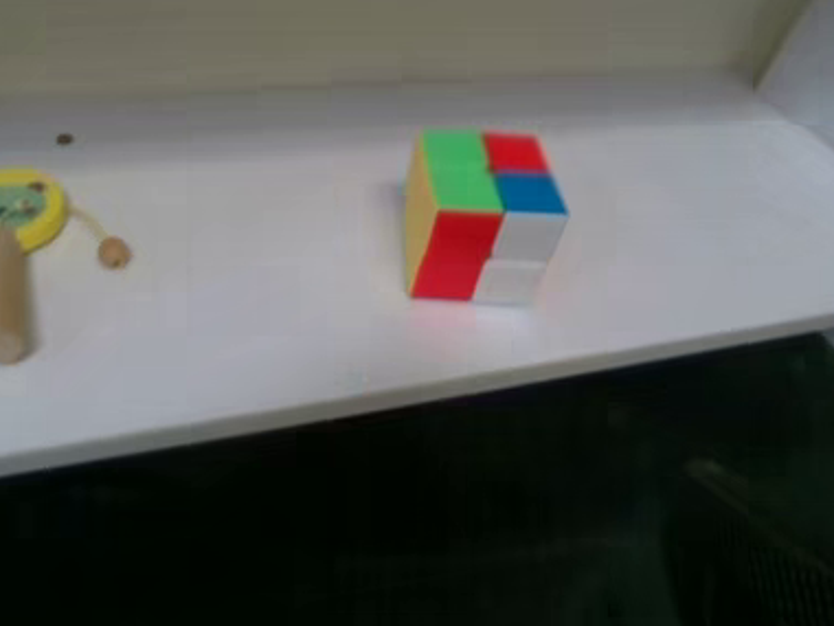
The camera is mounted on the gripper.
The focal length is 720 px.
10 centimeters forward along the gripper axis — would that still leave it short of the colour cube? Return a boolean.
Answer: True
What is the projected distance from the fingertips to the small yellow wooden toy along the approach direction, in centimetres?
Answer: 18.5 centimeters.
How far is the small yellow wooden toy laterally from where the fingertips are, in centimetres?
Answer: Left by 13.3 centimeters.
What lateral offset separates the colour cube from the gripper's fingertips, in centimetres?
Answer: Right by 5.5 centimeters.
